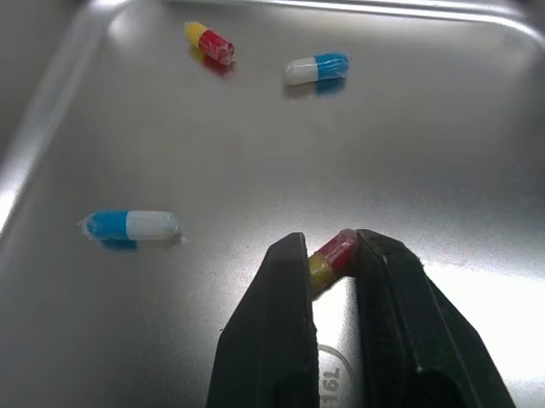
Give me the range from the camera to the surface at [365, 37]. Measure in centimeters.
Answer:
I'd say 14.5 centimeters.
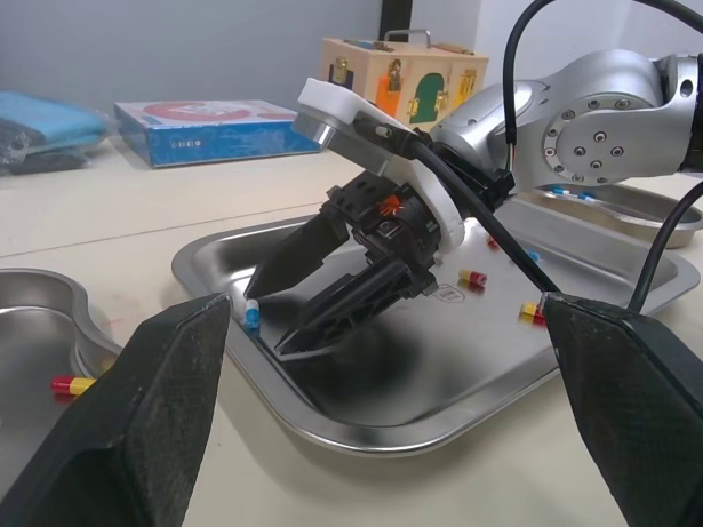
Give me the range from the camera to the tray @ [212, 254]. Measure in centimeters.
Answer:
I'd say 28.8 centimeters.
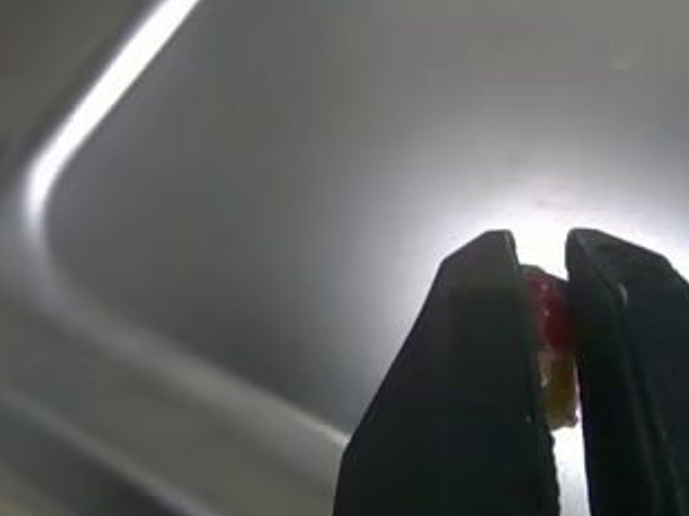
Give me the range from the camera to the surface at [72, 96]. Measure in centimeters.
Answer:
I'd say 17.4 centimeters.
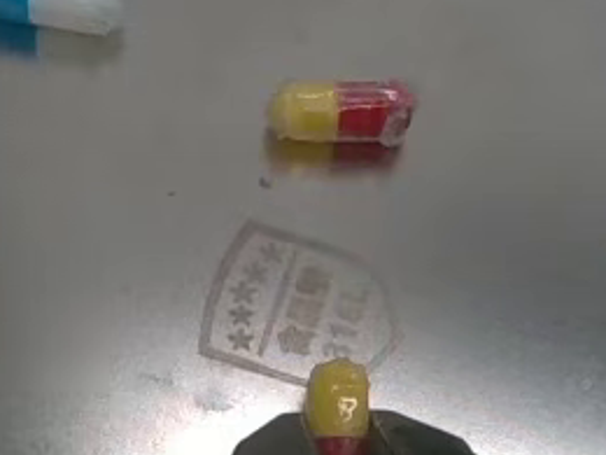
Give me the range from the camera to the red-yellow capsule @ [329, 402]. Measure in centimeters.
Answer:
I'd say 10.2 centimeters.
